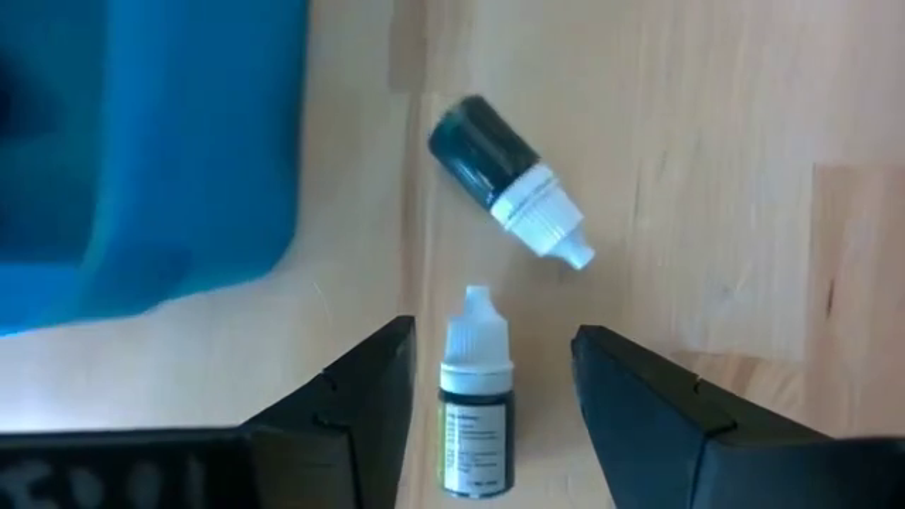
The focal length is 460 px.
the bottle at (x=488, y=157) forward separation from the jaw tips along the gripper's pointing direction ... 21 mm
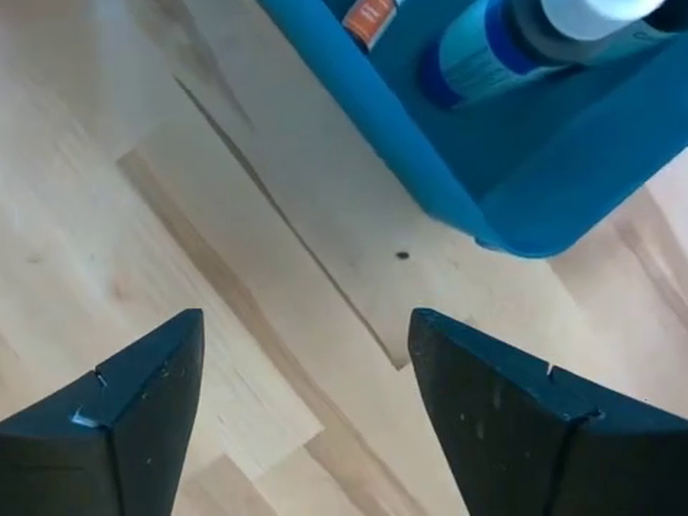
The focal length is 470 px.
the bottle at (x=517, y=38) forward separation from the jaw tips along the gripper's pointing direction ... 57 mm
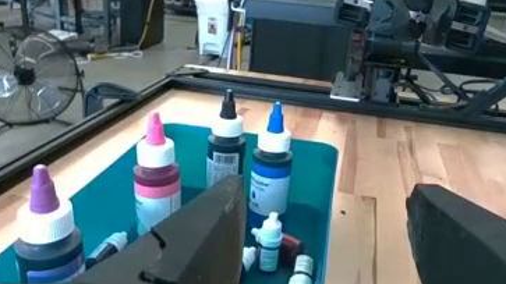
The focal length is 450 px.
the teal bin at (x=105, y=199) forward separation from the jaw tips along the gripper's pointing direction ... 228 mm
